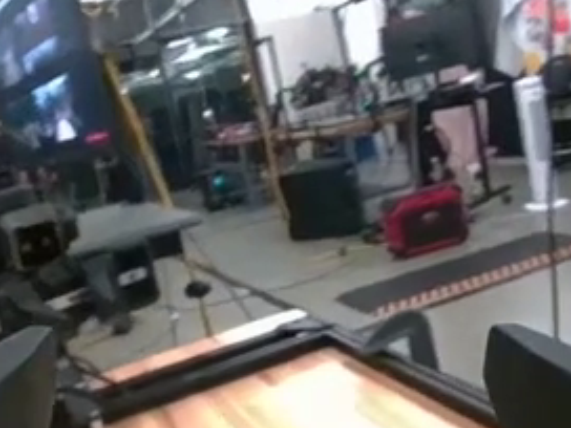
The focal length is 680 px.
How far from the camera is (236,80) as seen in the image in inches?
223.09

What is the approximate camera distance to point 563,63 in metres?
5.116

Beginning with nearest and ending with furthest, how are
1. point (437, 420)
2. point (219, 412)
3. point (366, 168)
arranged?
point (437, 420), point (219, 412), point (366, 168)

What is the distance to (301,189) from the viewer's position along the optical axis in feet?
16.437

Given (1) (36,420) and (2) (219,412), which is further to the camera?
(2) (219,412)

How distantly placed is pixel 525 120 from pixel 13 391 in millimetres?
4997

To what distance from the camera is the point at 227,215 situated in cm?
600.2

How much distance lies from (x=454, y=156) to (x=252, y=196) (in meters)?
1.773

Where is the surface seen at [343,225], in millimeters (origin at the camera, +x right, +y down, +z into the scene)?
(402, 87, 5001)

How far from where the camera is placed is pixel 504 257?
12.793 ft

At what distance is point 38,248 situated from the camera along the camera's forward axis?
583 millimetres

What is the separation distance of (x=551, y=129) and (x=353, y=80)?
150.9cm

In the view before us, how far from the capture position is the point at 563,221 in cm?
432.8

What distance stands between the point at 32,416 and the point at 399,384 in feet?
2.235

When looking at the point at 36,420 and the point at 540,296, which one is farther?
the point at 540,296

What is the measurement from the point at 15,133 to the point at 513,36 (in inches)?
175.29

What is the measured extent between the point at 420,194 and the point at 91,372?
363.2cm

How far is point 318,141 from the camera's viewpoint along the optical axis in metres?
5.511

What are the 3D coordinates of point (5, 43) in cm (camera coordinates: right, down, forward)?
(-59.0, -36.0, 138.4)

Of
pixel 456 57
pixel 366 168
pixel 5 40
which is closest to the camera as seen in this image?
pixel 5 40

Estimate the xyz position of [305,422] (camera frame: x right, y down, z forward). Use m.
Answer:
(0.019, 0.211, 0.688)

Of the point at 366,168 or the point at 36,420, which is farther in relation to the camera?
the point at 366,168

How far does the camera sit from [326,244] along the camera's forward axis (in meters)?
4.855
